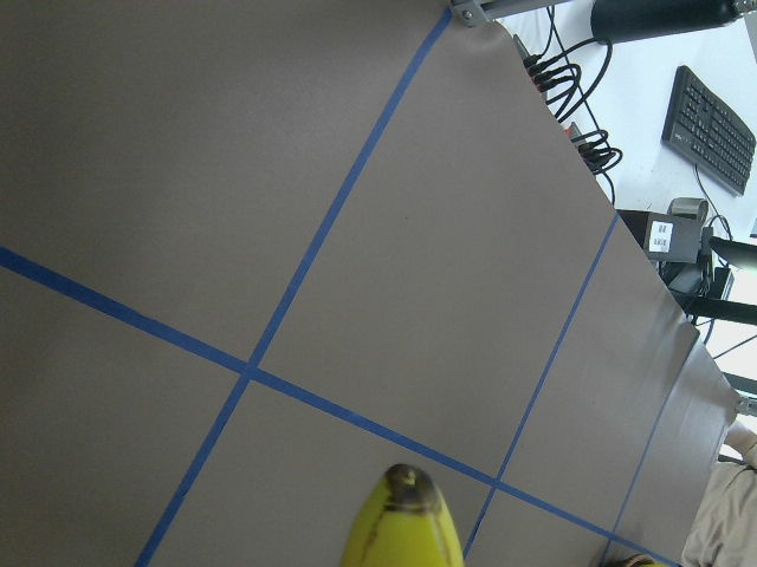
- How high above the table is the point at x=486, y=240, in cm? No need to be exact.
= 0
